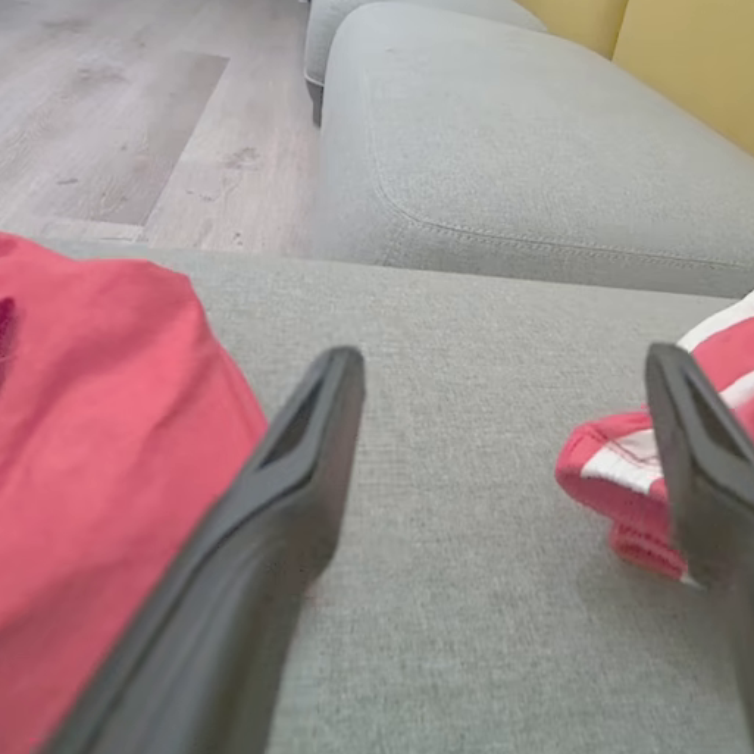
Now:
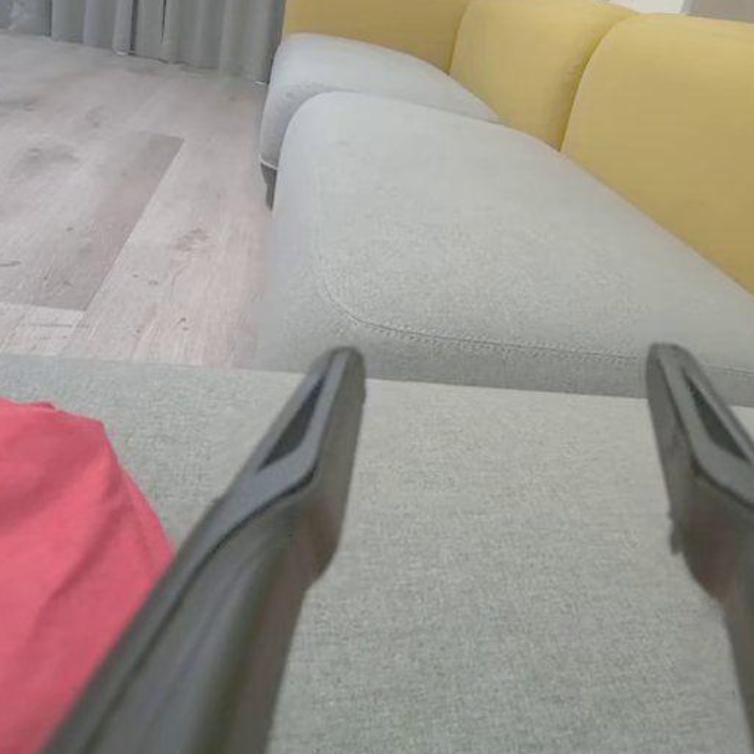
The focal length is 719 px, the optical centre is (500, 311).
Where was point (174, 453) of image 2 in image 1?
[250, 326]
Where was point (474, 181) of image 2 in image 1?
[526, 86]
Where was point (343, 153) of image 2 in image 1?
[392, 60]
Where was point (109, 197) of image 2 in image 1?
[159, 117]
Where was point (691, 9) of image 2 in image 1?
out of view
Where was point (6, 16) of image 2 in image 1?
out of view
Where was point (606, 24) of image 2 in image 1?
out of view
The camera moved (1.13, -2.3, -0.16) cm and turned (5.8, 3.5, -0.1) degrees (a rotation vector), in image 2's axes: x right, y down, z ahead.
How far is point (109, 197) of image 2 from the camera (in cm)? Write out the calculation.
Same point in image 1: (159, 117)
Lens distortion: small
Corrected for the turn = (159, 117) rotated by (-5.8, -3.5, 0.1) degrees = (112, 188)
Parallax in y = 188 - 197 = -9 px, too small to triangulate
Estimated depth ≈ 154.7 cm
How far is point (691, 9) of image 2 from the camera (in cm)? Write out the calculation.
Same point in image 1: out of view, so can't triangulate
Estimated depth ≈ 181.8 cm
